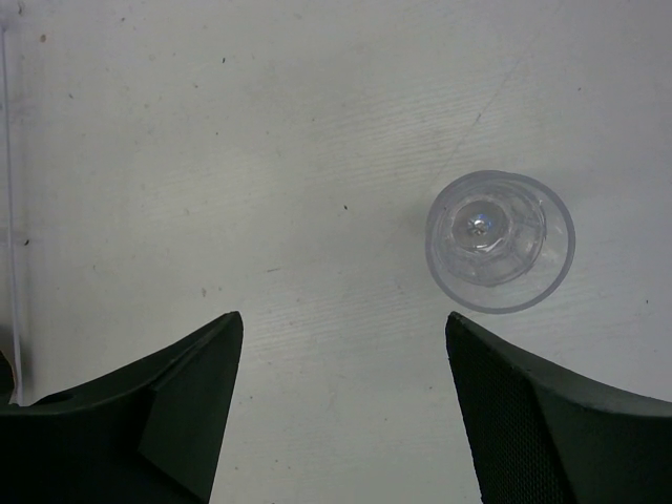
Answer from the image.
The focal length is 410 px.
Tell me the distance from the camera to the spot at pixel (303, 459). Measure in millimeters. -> 343
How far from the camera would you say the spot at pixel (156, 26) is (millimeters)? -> 297
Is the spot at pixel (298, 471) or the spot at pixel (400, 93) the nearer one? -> spot at pixel (400, 93)
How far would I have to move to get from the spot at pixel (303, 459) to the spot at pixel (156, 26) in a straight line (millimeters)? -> 355
